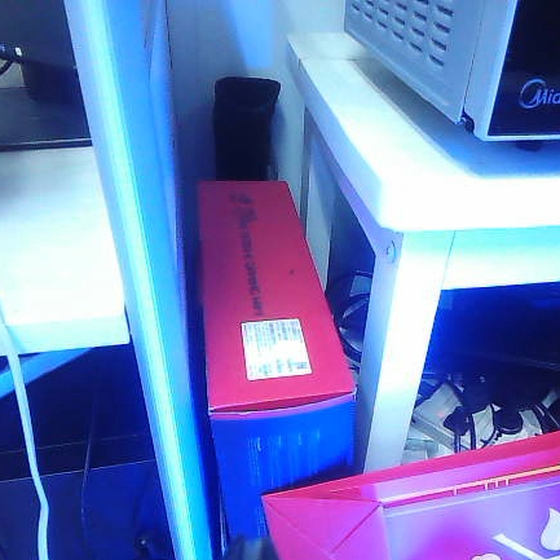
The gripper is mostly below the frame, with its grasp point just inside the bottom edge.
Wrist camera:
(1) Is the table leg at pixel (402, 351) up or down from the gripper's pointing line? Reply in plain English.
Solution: You'd move down.
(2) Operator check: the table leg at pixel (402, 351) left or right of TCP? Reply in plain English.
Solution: Right, judging by the image.
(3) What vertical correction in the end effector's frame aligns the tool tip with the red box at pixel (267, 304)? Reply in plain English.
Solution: Move the gripper 16.6 cm down.
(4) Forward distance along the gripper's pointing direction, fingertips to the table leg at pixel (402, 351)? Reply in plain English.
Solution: I'd say 33.2 cm.
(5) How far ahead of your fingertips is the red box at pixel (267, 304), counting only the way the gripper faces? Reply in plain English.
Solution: Approximately 39.1 cm.
